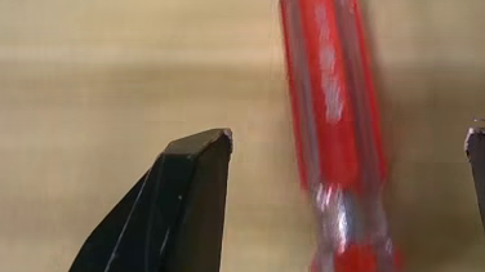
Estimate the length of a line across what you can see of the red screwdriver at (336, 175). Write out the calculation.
Actual size ≈ 2.1 cm
Opposite edges: (300, 180), (387, 169)
Apparent size = √((387 - 300)² + (180 - 169)²) = 88 px
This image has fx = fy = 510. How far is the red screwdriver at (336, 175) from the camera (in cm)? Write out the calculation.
Depth = focal length · actual size / apparent size = 510 · 2.1 / 88 = 12.2 cm
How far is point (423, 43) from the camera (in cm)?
14.5
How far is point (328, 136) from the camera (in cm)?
12.1
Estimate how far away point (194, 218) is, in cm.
7.5
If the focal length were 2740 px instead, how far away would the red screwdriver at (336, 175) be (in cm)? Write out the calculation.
Depth = focal length · actual size / apparent size = 2740 · 2.1 / 88 = 65.4 cm
